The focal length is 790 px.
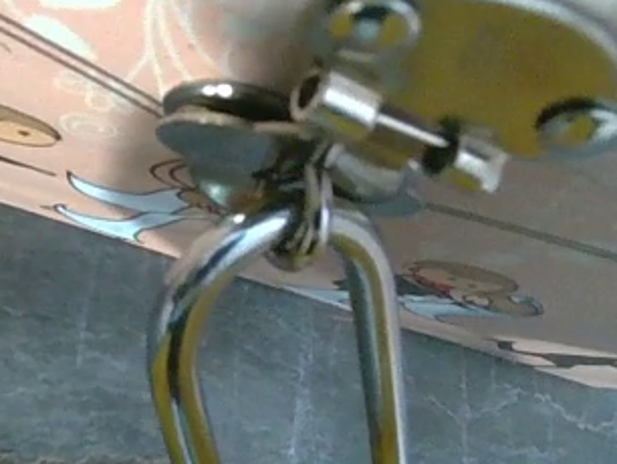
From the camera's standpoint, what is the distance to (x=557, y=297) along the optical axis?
3.99 inches

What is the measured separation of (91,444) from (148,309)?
0.021 metres

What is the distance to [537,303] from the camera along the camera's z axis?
0.107 m

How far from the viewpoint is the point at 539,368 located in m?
0.153

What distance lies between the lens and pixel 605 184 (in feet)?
0.223

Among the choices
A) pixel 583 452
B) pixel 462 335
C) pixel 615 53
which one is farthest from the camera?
pixel 583 452

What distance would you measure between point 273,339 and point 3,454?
45 mm

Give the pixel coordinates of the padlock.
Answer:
(198, 368)

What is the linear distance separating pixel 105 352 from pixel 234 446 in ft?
0.082

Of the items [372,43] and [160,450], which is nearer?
[372,43]

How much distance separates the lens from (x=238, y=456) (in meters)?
0.118

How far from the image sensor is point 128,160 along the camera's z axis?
3.17 inches

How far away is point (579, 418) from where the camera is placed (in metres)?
0.162

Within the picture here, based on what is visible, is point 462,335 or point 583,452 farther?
point 583,452

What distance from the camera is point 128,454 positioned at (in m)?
0.108

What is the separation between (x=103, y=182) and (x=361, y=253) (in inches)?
1.32

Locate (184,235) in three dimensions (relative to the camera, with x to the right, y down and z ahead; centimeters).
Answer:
(-1.7, 0.0, 10.4)

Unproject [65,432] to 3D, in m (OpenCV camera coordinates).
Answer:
(-0.033, 0.027, 0.104)
